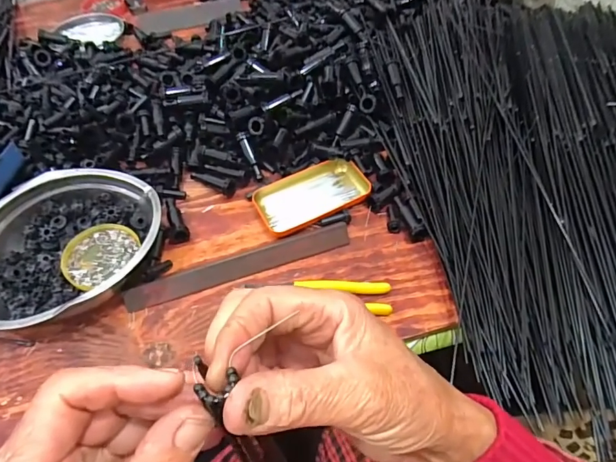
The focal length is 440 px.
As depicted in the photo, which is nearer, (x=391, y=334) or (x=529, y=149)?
(x=391, y=334)

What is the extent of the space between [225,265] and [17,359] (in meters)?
0.24

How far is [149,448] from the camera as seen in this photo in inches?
6.66

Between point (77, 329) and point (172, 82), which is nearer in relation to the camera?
point (77, 329)

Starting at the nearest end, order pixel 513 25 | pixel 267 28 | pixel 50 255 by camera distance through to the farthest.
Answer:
pixel 50 255 < pixel 513 25 < pixel 267 28

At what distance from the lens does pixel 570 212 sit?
1.672ft

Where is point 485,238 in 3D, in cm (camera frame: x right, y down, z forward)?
(20.2, 0.9, 50.0)

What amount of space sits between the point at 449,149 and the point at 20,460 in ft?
1.75

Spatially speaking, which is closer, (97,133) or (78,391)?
(78,391)

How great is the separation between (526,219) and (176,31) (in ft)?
2.34

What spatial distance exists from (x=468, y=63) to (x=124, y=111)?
1.621ft

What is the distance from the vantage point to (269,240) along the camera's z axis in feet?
1.80

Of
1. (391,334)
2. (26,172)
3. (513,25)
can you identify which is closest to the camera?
(391,334)

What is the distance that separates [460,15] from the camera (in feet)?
2.26

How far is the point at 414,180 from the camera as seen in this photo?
22.03 inches

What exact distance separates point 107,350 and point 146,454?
0.34 meters

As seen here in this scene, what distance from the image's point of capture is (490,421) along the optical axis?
0.22 metres

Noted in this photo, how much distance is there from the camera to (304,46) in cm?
68.4

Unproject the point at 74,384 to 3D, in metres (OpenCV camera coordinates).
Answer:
(-0.089, 0.059, 0.169)

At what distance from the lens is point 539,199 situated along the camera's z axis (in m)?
0.52

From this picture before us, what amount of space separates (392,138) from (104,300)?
42.3 cm

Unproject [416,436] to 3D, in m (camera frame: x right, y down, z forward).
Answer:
(0.048, 0.091, 0.195)

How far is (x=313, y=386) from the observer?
17.9cm
